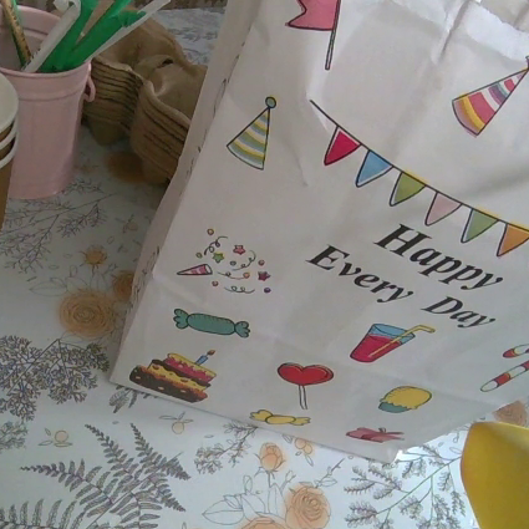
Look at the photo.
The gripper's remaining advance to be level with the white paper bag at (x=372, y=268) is 11.2 centimetres.
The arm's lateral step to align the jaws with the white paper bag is 6.5 centimetres to the right.
